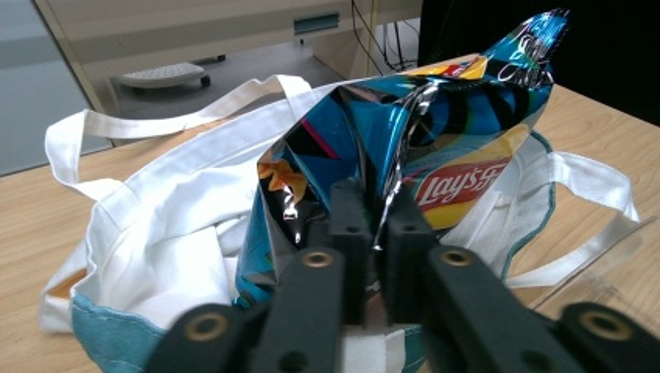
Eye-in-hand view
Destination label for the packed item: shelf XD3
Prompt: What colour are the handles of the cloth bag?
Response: The handles are white.

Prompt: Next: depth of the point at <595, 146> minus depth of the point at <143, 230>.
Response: 0.168 meters

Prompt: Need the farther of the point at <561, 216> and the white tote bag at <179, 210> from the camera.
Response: the point at <561, 216>

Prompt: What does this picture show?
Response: A dark gripper is holding a shiny Lay's chip bag at an open cloth tote bag on a wooden table.

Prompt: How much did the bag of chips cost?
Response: Can't tell from the photo.

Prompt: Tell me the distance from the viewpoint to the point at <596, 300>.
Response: 0.251 meters

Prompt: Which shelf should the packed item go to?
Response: Shelf XD3

